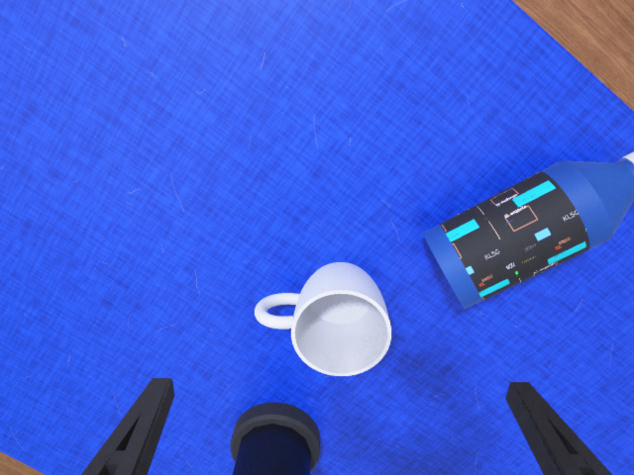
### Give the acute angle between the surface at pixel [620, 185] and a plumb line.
about 51°

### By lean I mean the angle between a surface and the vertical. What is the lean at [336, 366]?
about 0°

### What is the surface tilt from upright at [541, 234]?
about 75°

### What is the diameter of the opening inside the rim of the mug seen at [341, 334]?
about 7.1 centimetres

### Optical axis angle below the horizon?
about 69°

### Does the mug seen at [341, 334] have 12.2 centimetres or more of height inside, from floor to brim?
no

